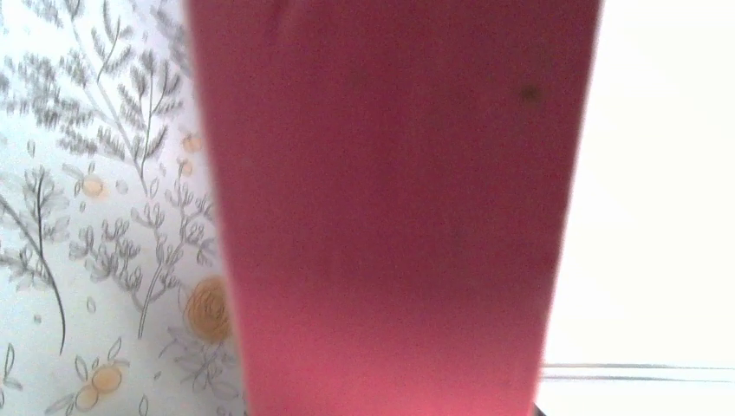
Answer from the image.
Tell me how far into the scene the spot at pixel 582,250 sits, measured from the camera.
Answer:
About 0.578 meters.
Tell me how far into the scene the spot at pixel 718,176 sits, measured from the camera.
Answer:
About 0.460 meters.
Tell me how far into the scene the spot at pixel 30,383 sits, measured from the camera.
Answer:
About 0.150 meters.
Tell me how far into the scene the spot at pixel 52,256 sits, measured from the camera.
Answer:
About 0.162 meters.
Tell me how far into the scene the spot at pixel 670,347 sits, measured from the camera.
Answer:
About 0.603 meters.
